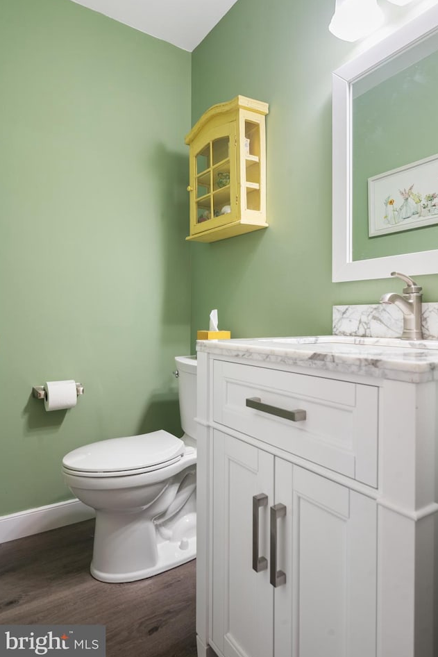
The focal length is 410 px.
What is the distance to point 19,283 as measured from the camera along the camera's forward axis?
6.12 feet

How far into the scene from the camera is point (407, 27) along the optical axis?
3.85 ft

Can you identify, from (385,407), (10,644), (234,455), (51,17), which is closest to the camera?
(385,407)

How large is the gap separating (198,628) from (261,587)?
39 centimetres

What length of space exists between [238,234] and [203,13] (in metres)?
1.18

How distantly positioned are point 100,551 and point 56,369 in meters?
0.83

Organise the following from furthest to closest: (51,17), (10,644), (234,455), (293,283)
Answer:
(51,17) > (293,283) > (10,644) > (234,455)

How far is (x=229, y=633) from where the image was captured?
1035mm

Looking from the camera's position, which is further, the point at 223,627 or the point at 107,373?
the point at 107,373

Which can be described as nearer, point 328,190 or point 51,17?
point 328,190

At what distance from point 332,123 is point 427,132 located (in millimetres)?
390

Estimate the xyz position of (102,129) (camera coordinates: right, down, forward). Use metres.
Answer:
(-0.60, -1.02, 2.07)

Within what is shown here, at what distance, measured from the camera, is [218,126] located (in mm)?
1820

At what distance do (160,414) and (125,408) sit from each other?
214 mm

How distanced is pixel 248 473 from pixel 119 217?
63.1 inches

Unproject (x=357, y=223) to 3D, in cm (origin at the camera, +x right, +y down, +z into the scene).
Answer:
(46, -35, 135)

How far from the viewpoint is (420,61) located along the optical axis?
1155 mm

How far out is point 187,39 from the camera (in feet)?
7.43

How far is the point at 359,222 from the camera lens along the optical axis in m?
1.34

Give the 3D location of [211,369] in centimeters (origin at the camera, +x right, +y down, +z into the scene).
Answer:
(-2, 12, 113)

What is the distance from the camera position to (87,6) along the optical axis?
2018mm

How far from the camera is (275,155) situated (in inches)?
67.4
